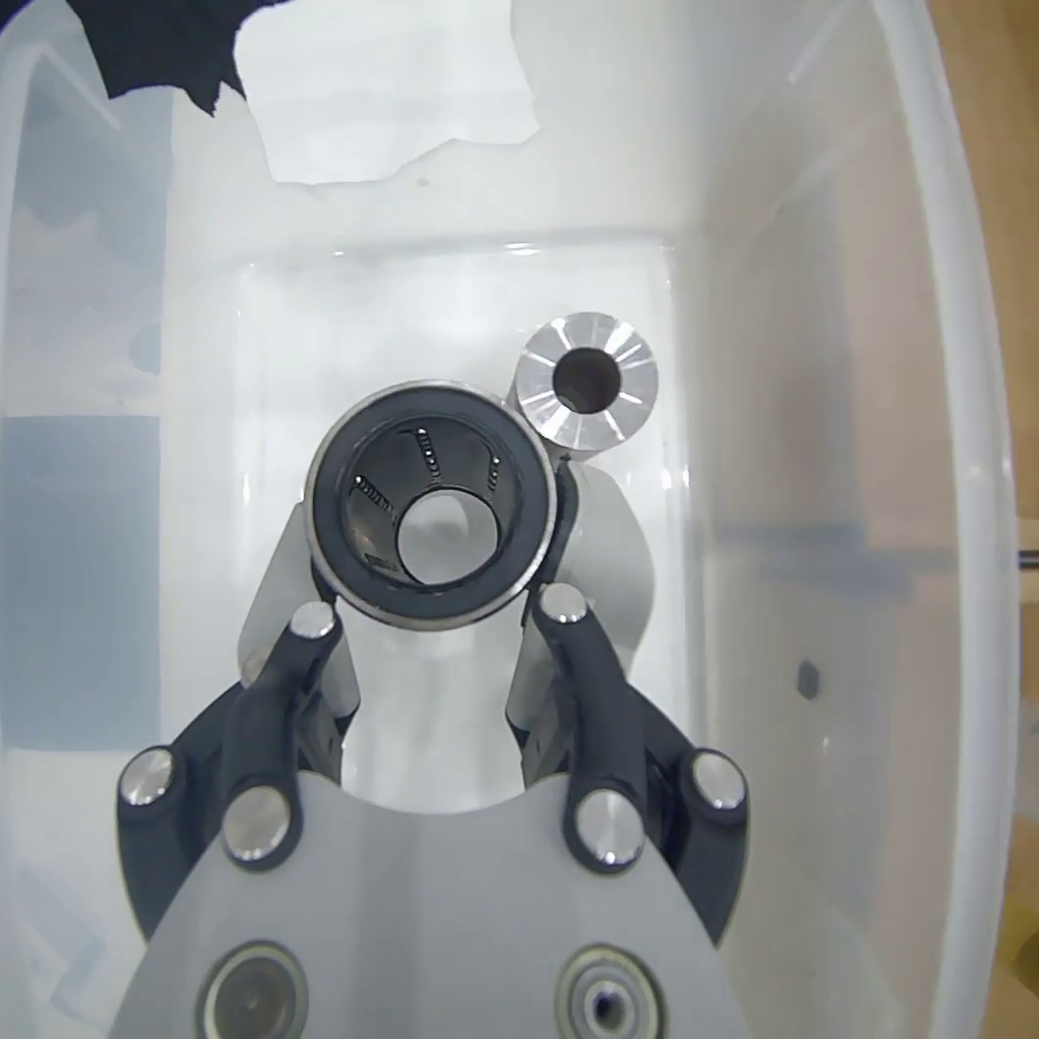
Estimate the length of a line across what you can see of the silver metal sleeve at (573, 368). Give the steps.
Real size ≈ 3.8 cm
Edges: (537, 329), (634, 433)
Size in pixels = √((634 - 537)² + (433 - 329)²) = 142 px
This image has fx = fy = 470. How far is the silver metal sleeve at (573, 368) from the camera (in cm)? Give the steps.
Depth = focal length · real size / size in pixels = 470 · 3.8 / 142 = 12.6 cm
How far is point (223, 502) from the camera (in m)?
0.182
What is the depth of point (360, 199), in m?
0.156
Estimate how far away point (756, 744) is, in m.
0.138
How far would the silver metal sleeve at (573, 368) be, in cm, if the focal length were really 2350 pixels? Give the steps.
Depth = focal length · real size / size in pixels = 2350 · 3.8 / 142 = 62.9 cm
